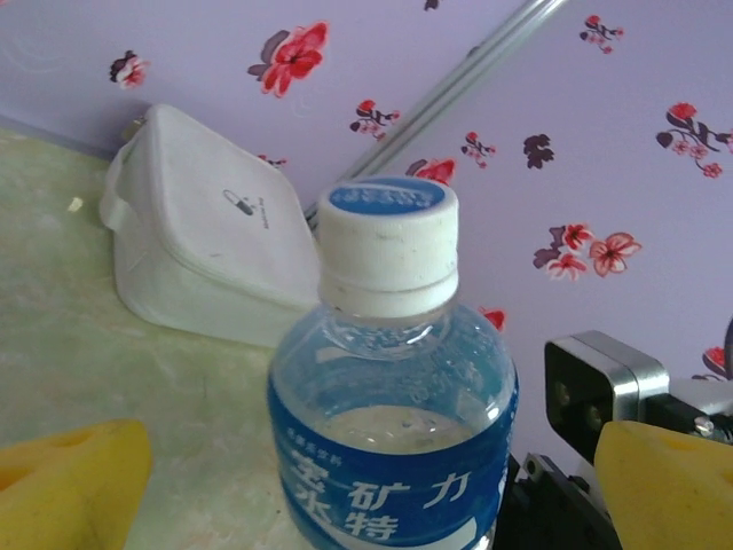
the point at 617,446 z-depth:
83 millimeters
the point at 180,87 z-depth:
544 millimeters
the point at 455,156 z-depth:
786 millimeters
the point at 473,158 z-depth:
770 millimeters
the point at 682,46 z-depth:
630 millimeters
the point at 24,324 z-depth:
339 millimeters
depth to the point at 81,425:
325 millimeters
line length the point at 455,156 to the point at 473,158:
34 millimeters
